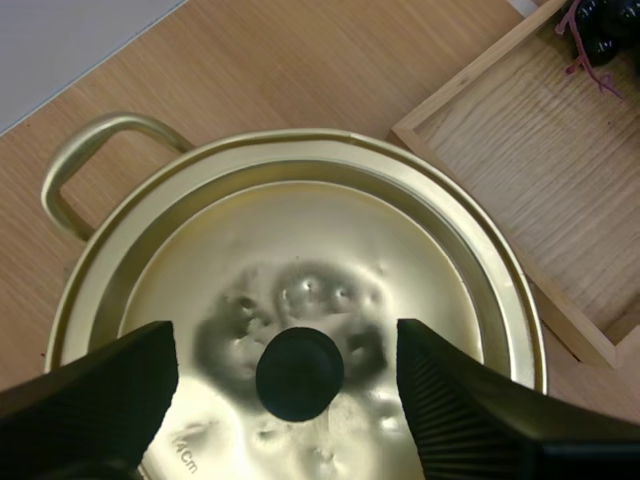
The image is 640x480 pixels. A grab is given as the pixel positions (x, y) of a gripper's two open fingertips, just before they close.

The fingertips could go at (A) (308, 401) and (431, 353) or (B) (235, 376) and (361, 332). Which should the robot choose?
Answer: B

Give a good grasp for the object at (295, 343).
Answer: [[248, 318], [375, 390]]

